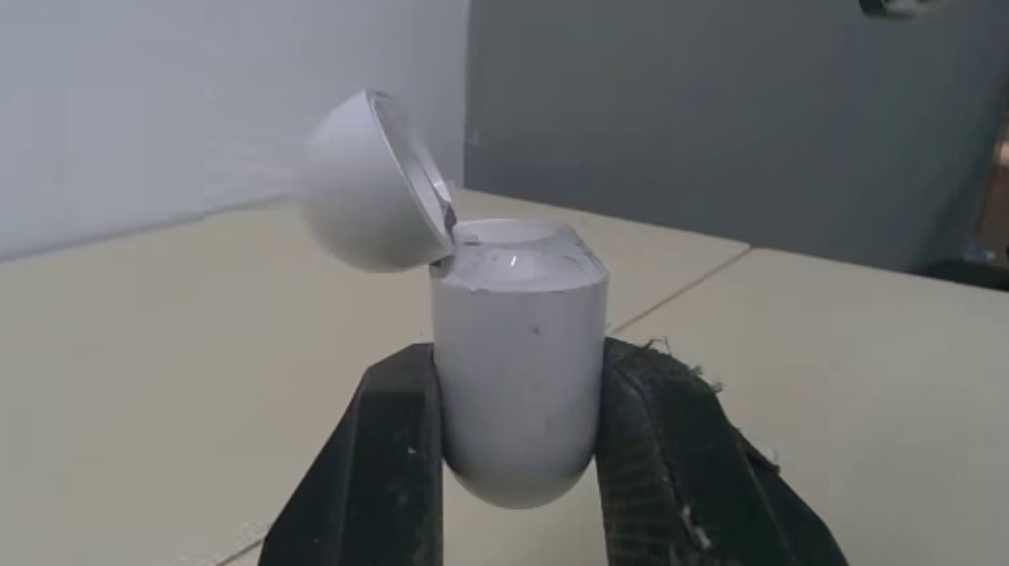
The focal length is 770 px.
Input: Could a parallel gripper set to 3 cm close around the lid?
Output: Yes
